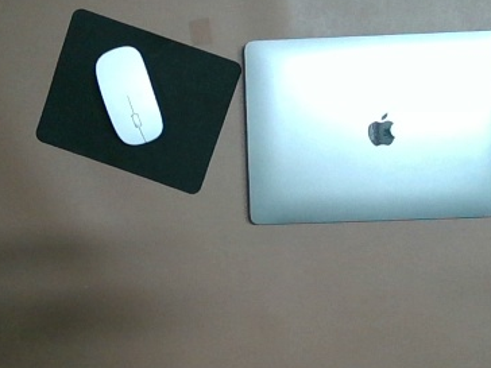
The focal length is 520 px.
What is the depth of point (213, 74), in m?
0.605
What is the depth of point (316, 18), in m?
0.593
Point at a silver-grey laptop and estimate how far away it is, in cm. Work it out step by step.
Pixel: (385, 127)
Opposite edges: (378, 36), (385, 218)
Size in the image = sqrt((385 - 378)^2 + (218 - 36)^2) = 182 px
True size: about 20.8 cm
Depth = focal length * true size / size in the image = 520 * 20.8 / 182 = 59.4 cm
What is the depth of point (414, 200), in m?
0.606
